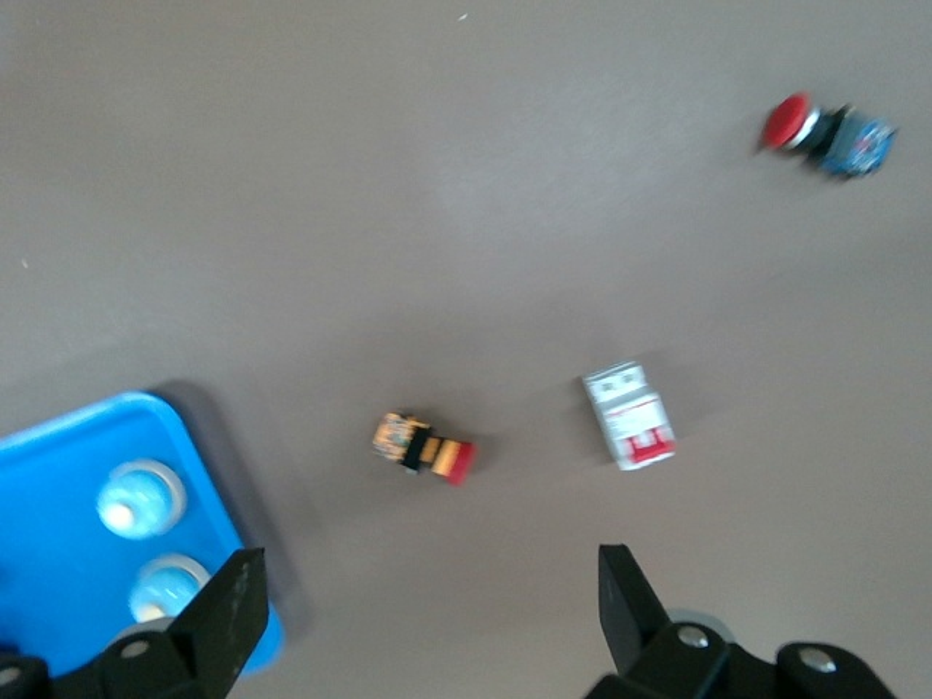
The separation between the fingertips and the red cap at column 784, row 123 measures 0.41 m.
